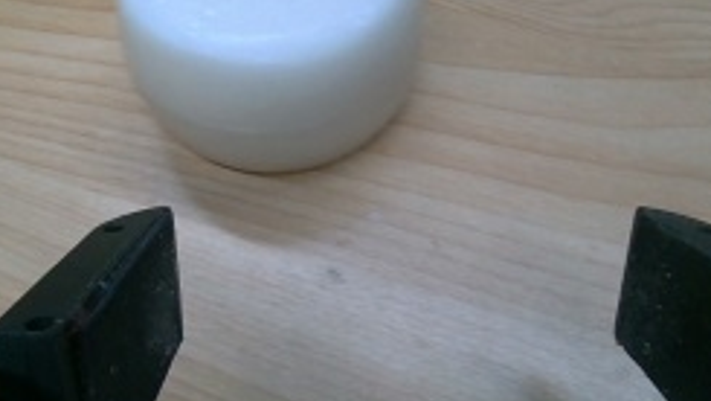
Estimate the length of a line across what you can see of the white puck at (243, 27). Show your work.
True size ≈ 6.0 cm
Endpoints: (123, 27), (419, 27)
Apparent size = 419 - 123 = 296 px
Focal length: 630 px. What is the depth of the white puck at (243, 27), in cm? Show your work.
Distance = focal length * true size / apparent size = 630 * 6.0 / 296 = 12.8 cm
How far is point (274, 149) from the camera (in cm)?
13.2
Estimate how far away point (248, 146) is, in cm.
13.2
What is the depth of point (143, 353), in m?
0.080
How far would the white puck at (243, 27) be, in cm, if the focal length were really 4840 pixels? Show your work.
Distance = focal length * true size / apparent size = 4840 * 6.0 / 296 = 98.1 cm
